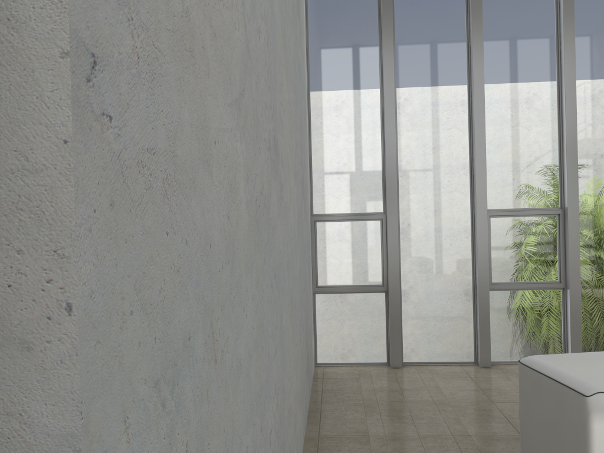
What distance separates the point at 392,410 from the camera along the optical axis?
13.9 feet

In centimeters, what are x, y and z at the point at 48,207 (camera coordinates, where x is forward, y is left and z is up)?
(53, 26, 2)

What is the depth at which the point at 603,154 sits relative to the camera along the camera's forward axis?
5413 millimetres

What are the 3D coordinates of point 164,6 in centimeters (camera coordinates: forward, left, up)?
(83, 22, 35)

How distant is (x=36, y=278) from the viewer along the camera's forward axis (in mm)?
529

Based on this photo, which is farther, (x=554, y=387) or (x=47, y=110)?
(x=554, y=387)

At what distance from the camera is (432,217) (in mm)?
5532

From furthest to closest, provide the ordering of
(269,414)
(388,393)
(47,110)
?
(388,393)
(269,414)
(47,110)

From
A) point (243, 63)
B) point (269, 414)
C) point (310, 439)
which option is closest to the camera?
point (243, 63)

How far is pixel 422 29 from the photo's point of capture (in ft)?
18.1

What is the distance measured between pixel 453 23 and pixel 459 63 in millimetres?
430

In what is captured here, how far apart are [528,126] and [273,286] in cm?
434

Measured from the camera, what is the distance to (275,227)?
2.29m

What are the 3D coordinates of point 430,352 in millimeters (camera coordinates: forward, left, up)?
(5543, -1366, -1335)

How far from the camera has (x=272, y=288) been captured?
83.8 inches

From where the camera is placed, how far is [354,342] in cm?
560

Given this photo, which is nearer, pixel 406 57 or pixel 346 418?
pixel 346 418

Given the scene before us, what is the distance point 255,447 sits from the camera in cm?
160

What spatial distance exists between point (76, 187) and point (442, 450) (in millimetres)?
3524

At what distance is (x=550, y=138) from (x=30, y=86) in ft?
18.8

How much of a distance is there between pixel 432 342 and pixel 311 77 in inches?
122

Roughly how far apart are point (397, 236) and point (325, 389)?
67.3 inches

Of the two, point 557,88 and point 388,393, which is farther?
point 557,88
